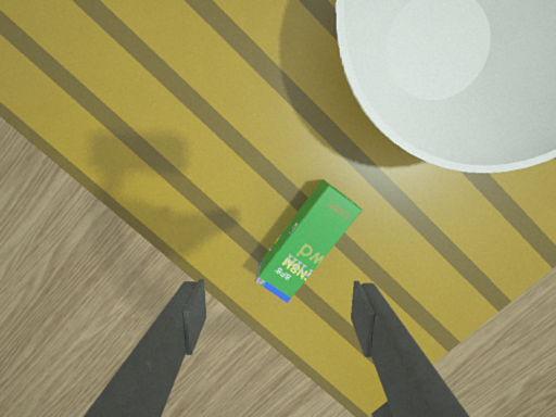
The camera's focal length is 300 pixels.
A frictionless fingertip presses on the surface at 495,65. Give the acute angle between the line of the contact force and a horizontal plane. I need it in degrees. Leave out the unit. 44
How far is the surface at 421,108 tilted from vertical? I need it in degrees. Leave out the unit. 43
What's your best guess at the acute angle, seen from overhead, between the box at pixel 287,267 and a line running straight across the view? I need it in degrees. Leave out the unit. 54
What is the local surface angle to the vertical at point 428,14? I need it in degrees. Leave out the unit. 90
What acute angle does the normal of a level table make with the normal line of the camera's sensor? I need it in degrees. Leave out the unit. 12
